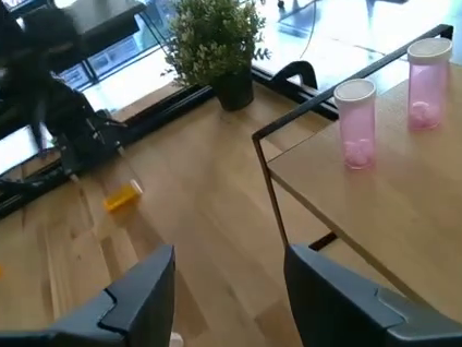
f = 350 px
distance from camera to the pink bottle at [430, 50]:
23.7 cm.
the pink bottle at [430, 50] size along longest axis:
6.5 cm.
